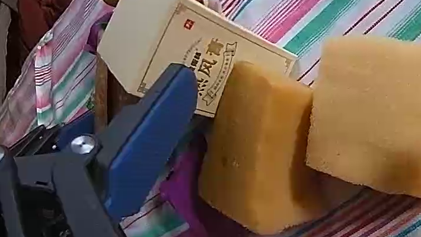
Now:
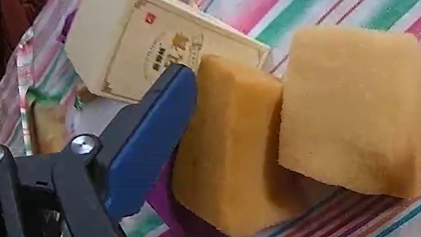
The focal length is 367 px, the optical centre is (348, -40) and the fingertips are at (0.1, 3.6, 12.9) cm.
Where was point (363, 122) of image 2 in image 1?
[387, 129]
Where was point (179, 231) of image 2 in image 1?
[200, 230]
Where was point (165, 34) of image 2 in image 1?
[202, 40]
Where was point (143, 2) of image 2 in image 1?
[183, 8]
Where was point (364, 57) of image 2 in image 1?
[390, 67]
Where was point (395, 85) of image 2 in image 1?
[418, 95]
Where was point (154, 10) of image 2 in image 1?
[193, 17]
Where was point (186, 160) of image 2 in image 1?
[215, 160]
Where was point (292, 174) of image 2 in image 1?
[318, 175]
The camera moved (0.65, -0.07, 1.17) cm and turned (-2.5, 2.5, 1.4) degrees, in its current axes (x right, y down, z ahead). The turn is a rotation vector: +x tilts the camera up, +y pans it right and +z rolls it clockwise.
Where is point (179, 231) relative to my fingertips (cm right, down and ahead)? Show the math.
In image 1: (200, 230)
Lens distortion: too large to triangulate
Estimated depth ≈ 14.9 cm
Right of the camera ≈ -9.6 cm
Down from the camera ≈ 15.4 cm
From the fingertips = (right, down, depth) − fingertips = (-9.6, 15.4, 14.9) − (0.1, 3.6, 12.9) = (-9.7, 11.8, 2.0) cm
If I closed now, would that point be between the fingertips? no
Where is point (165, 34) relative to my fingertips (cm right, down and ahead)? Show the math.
In image 1: (202, 40)
Lens distortion: too large to triangulate
Estimated depth ≈ 14.7 cm
Right of the camera ≈ -8.1 cm
Down from the camera ≈ 3.3 cm
From the fingertips = (right, down, depth) − fingertips = (-8.1, 3.3, 14.7) − (0.1, 3.6, 12.9) = (-8.2, -0.3, 1.8) cm
If I closed now, would that point be between the fingertips? no
